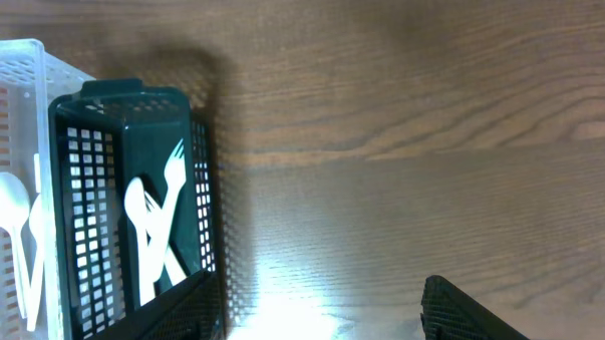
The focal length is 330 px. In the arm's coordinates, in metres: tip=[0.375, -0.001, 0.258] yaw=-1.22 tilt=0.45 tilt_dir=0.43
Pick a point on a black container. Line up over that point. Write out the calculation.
Black container: pixel (121, 121)
Where the gripper would land: (327, 214)
Error right in the picture ≈ -0.223 m
Error up in the picture ≈ 0.100 m
Picture right, in the arm's axes = (cos(yaw), sin(yaw)) = (cos(-1.22), sin(-1.22)) = (0.344, -0.939)
Picture up, in the arm's axes = (-sin(yaw), cos(yaw)) = (0.939, 0.344)
Move = error right · picture right + error up · picture up = -0.223 · (0.344, -0.939) + 0.100 · (0.939, 0.344) = (0.017, 0.244) m
Goal = tip + move = (0.375, -0.001) + (0.017, 0.244) = (0.392, 0.243) m
Length of the move = √(0.017² + 0.244²) = 0.245 m
Lined up to begin with (within 0.02 m)? 0.245 ≥ 0.02, so no
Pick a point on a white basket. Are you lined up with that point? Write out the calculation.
White basket: pixel (38, 78)
Where the gripper would land: (327, 214)
Error right in the picture ≈ -0.255 m
Error up in the picture ≈ 0.124 m
Picture right, in the arm's axes = (cos(yaw), sin(yaw)) = (cos(-1.22), sin(-1.22)) = (0.344, -0.939)
Picture up, in the arm's axes = (-sin(yaw), cos(yaw)) = (0.939, 0.344)
Move = error right · picture right + error up · picture up = -0.255 · (0.344, -0.939) + 0.124 · (0.939, 0.344) = (0.029, 0.282) m
Goal = tip + move = (0.375, -0.001) + (0.029, 0.282) = (0.404, 0.281) m
Length of the move = √(0.029² + 0.282²) = 0.283 m
Lined up (within 0.02 m)? 0.283 ≥ 0.02, so no
